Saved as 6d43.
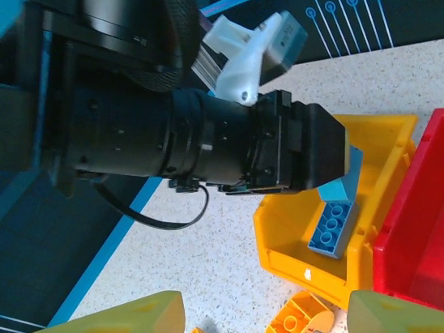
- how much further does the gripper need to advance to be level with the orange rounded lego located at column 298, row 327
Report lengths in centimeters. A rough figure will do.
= 13
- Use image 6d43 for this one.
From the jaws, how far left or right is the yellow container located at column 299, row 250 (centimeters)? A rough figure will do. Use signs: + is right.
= 4
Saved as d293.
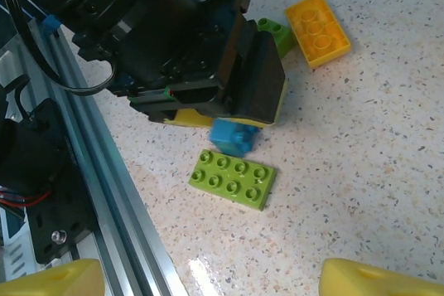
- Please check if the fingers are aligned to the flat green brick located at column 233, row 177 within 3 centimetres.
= No
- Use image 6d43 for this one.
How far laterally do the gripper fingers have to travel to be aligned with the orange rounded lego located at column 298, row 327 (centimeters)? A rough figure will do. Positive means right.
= 3
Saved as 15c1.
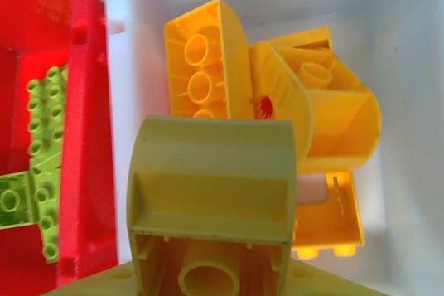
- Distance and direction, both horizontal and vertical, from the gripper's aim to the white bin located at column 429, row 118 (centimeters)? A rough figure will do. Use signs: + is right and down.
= (7, -4)
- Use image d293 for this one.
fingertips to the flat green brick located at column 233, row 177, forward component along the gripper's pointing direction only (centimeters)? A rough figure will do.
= 14
